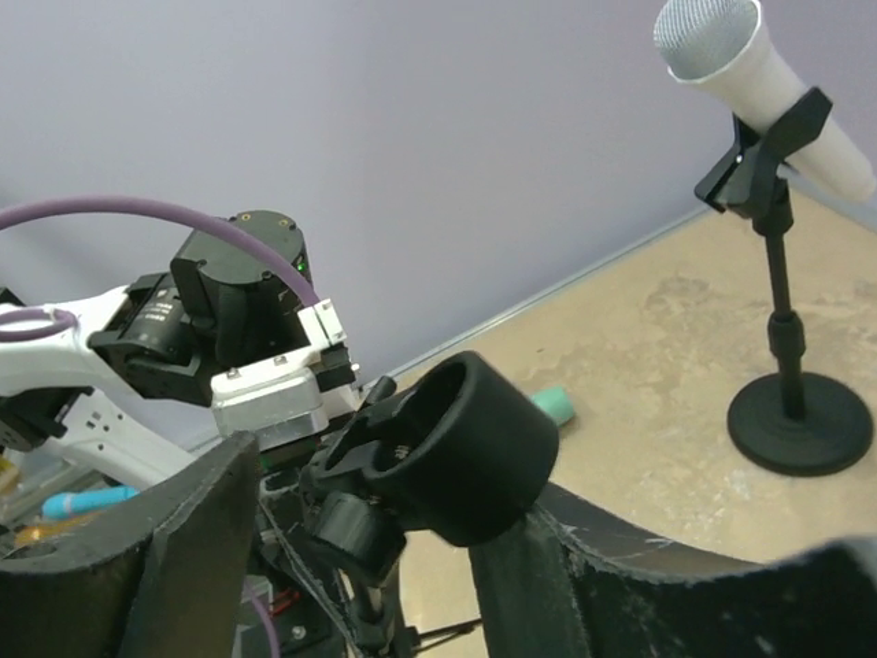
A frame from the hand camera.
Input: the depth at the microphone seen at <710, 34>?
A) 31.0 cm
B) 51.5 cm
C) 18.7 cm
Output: A
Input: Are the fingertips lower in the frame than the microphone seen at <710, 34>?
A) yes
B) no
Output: A
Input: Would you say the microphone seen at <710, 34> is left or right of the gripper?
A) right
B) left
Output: A
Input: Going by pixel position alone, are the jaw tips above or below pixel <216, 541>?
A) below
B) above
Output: B
